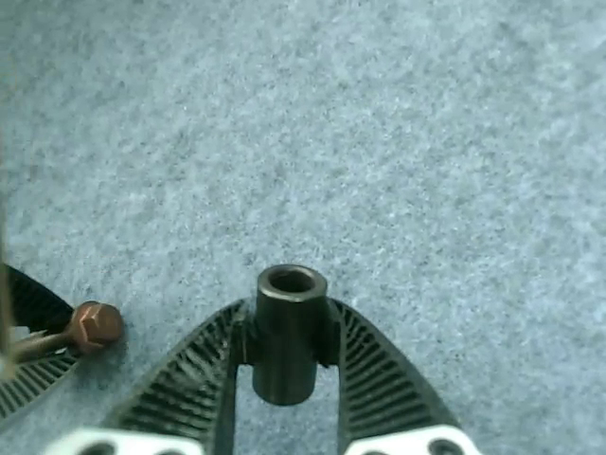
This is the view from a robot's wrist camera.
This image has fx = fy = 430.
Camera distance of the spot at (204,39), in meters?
About 0.206 meters.
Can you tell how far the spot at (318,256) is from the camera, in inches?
Around 6.3 inches.
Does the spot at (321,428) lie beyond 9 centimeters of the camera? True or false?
True.
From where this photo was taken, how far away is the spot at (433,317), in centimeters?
14.4 centimeters from the camera.
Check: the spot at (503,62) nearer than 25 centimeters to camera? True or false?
True.
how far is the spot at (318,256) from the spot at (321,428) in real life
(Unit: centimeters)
Around 5.9 centimeters.
